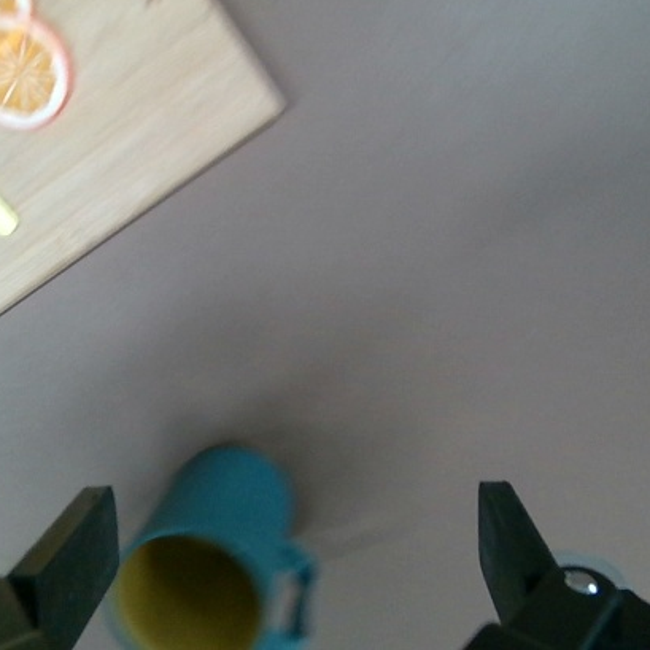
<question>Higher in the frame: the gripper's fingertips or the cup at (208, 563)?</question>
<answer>The gripper's fingertips</answer>
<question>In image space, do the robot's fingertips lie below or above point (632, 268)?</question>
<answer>Below</answer>
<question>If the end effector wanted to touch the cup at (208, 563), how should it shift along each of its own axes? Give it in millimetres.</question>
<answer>Left: 62mm / down: 128mm / forward: 172mm</answer>
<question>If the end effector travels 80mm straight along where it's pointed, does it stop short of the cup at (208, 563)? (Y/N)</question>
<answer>Y</answer>
